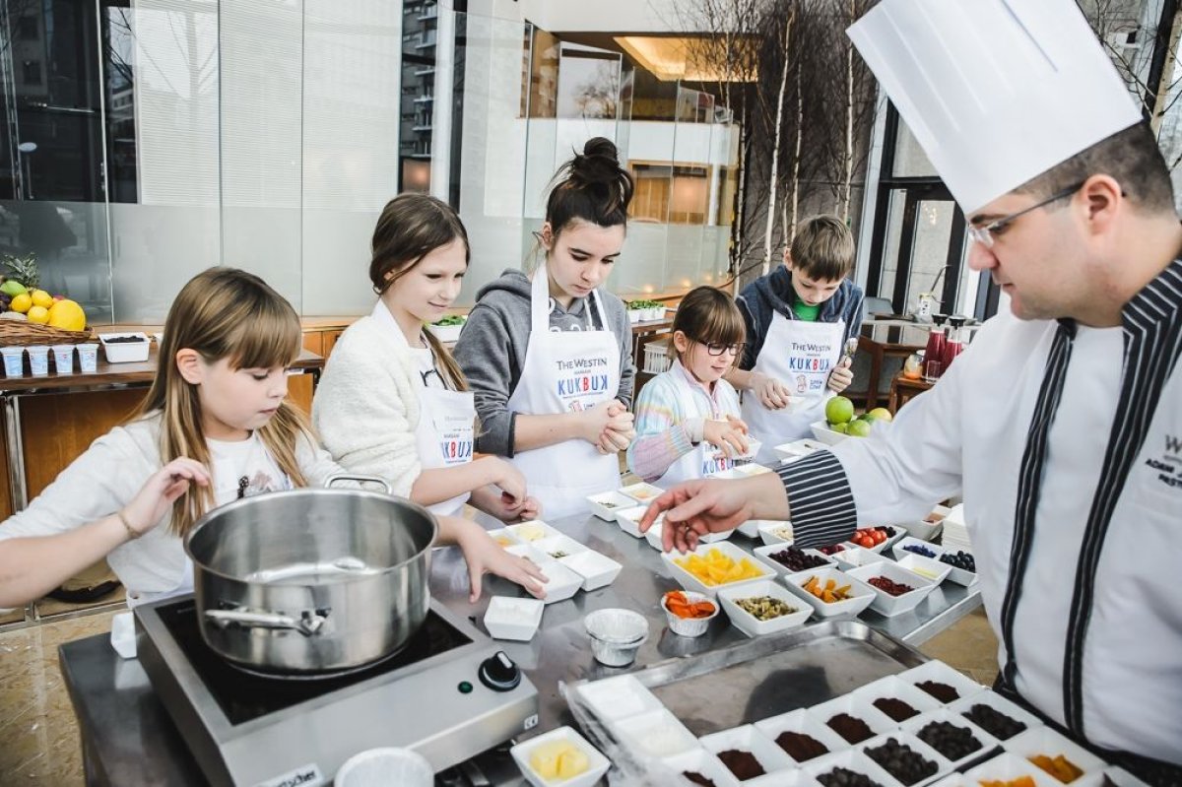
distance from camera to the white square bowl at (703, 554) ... 161.5 cm
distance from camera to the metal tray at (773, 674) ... 128.2 cm
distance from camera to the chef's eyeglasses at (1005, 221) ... 112.1 cm
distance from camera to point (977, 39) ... 115.7 cm
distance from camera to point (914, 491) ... 143.2 cm
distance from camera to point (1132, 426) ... 109.0 cm
